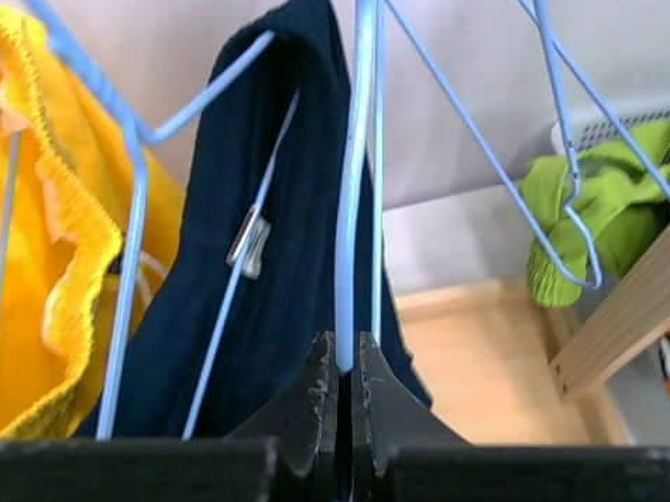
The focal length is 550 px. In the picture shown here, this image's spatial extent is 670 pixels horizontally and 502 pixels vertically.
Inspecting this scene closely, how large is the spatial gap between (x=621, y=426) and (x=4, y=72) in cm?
57.0

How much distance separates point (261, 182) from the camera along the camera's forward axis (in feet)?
0.973

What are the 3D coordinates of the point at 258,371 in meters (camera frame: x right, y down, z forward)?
(-0.033, 0.053, 0.242)

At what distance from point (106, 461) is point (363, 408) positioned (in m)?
0.062

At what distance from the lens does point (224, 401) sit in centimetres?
24.4

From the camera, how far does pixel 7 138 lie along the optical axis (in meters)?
0.318

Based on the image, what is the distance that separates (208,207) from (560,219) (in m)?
0.375

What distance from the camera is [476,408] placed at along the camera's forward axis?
22.86 inches

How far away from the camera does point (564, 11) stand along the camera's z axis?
1.696ft

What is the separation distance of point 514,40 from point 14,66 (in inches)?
16.86

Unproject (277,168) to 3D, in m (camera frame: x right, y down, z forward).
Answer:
(-0.031, -0.044, 0.299)

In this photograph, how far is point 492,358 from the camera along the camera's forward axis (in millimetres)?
606

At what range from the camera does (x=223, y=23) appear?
0.450 meters

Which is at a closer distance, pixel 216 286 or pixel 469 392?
pixel 216 286

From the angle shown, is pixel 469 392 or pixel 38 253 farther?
pixel 469 392

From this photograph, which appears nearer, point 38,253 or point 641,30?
point 38,253

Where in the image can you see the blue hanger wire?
[357, 148]

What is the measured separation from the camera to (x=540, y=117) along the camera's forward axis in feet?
2.106
